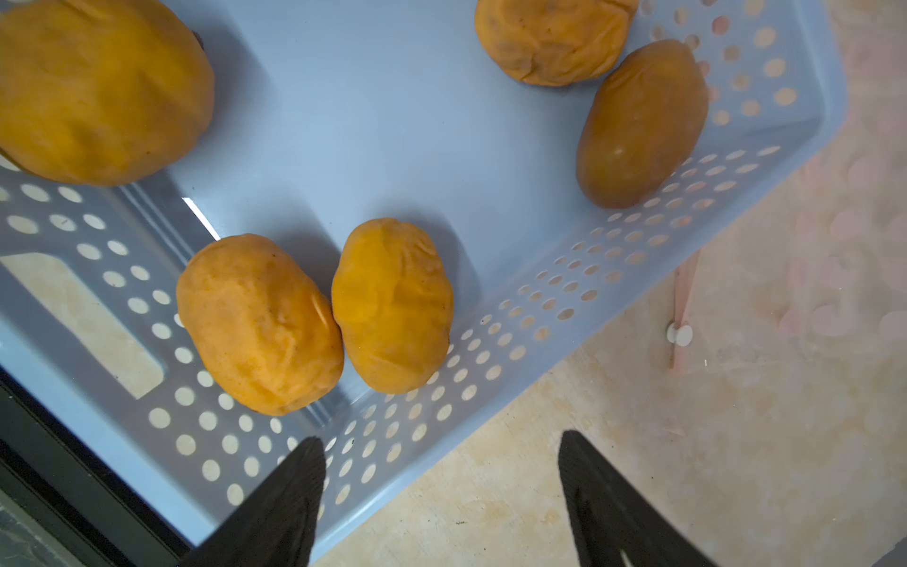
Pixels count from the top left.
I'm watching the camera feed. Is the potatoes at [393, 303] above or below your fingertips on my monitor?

Above.

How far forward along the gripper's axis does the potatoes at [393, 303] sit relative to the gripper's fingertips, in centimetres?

6.8

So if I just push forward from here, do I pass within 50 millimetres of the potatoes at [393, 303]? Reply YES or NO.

YES.

